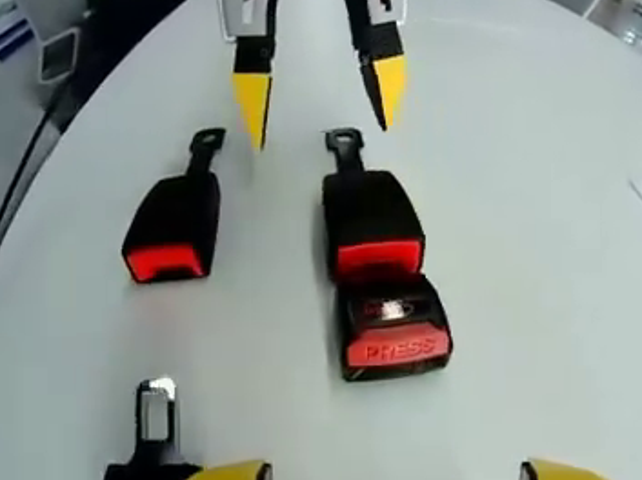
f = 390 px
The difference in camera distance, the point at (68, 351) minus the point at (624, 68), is -368 millimeters.
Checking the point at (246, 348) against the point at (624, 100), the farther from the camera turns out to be the point at (624, 100).
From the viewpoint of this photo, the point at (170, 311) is 200 millimeters away.
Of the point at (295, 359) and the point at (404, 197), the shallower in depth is the point at (295, 359).
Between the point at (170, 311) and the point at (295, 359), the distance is 77 millimeters.
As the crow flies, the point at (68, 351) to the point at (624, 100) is 687 millimeters.
